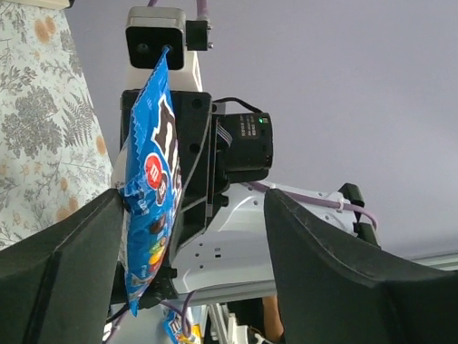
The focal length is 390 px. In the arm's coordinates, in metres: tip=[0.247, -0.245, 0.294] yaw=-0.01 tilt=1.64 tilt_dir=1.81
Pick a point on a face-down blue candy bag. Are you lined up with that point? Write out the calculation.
Face-down blue candy bag: at (151, 190)
Where the gripper would land, going straight down: (156, 199)
Offset right in the picture ≈ -0.004 m
Offset up in the picture ≈ 0.000 m
Picture right, in the arm's axes = (cos(yaw), sin(yaw)) = (cos(-0.01), sin(-0.01)) = (1.000, -0.010)
Picture up, in the arm's axes = (-sin(yaw), cos(yaw)) = (0.010, 1.000)
Move = offset right × picture right + offset up × picture up = -0.004 × (1.000, -0.010) + 0.000 × (0.010, 1.000) = (-0.004, 0.000) m
Target = tip + move = (0.247, -0.245) + (-0.004, 0.000) = (0.243, -0.245) m
Distance to move = √((-0.004)² + 0.000²) = 0.004 m
Lined up (within 0.02 m)? 0.004 < 0.02, so yes
